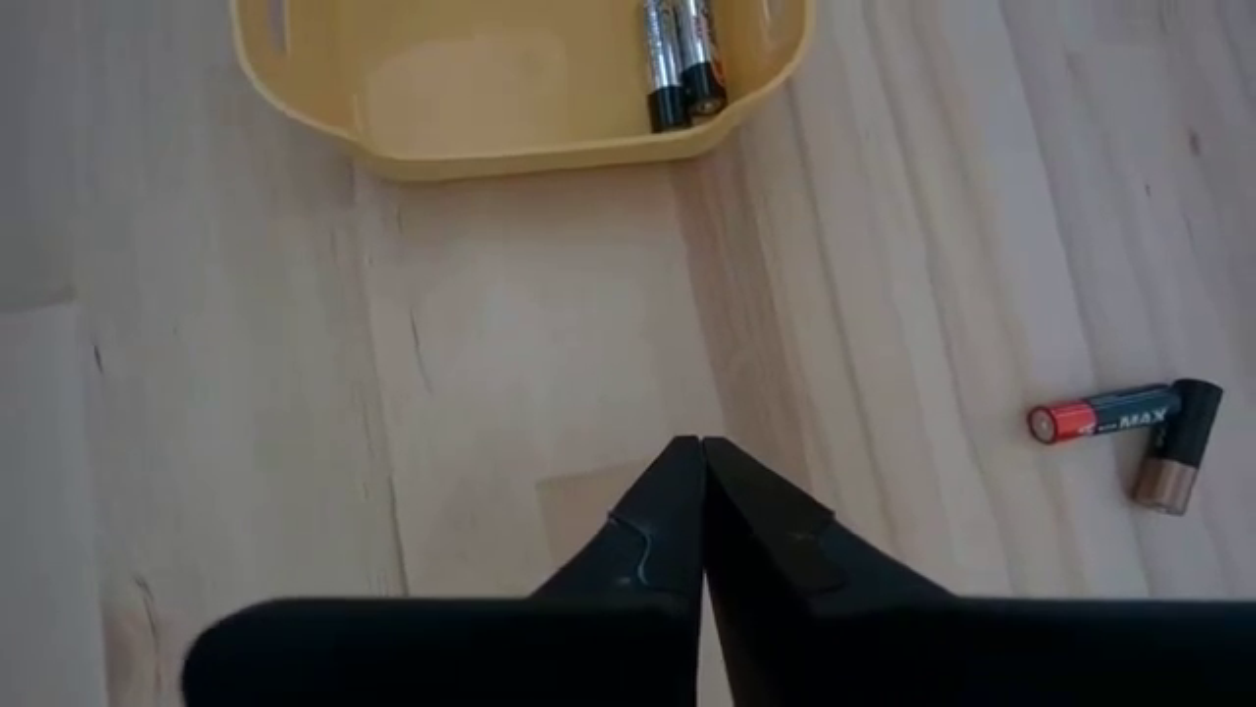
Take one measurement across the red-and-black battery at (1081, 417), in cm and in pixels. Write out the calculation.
Actual size ≈ 5.4 cm
Edge pixels: (1028, 427), (1181, 399)
Size in the image = √((1181 - 1028)² + (427 - 399)²) = 156 px
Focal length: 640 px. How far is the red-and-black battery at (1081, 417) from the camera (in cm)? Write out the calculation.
Distance from the camera = focal length × actual size / size in the image = 640 × 5.4 / 156 = 22.2 cm
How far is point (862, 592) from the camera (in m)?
0.058
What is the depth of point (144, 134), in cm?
21.5
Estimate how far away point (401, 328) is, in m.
0.215
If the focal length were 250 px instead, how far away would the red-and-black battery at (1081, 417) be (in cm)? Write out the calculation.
Distance from the camera = focal length × actual size / size in the image = 250 × 5.4 / 156 = 8.7 cm
